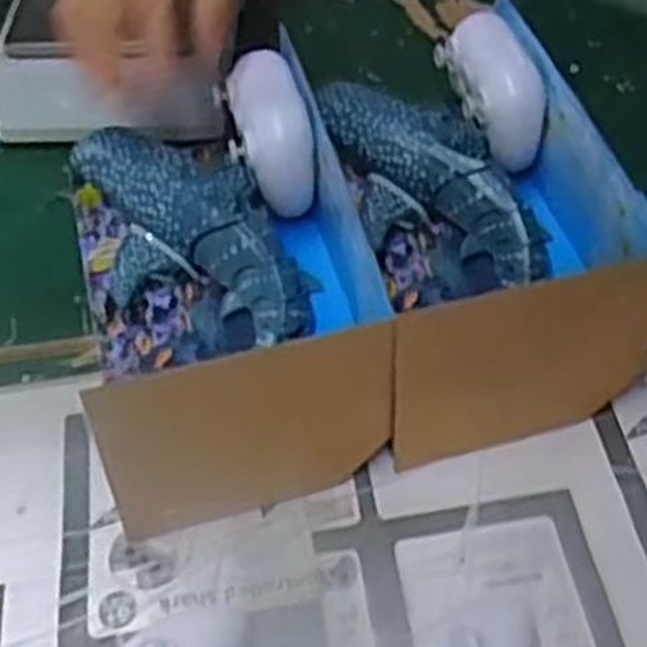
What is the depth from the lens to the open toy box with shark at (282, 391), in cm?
62.9
